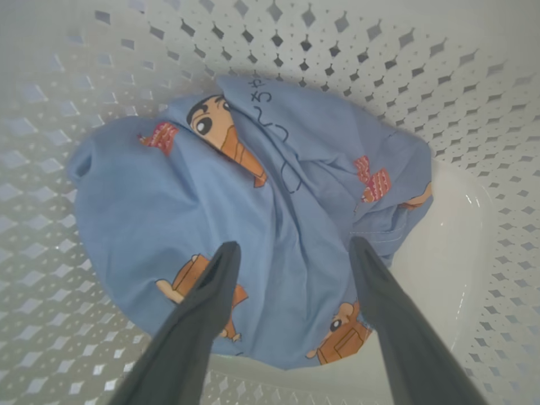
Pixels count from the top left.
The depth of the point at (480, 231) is 6.6 in.
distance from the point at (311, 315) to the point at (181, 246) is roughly 2.8 in
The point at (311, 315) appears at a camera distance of 5.2 in.
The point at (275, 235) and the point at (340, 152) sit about 1.9 in from each other.
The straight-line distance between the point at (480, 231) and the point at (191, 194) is 7.1 in.
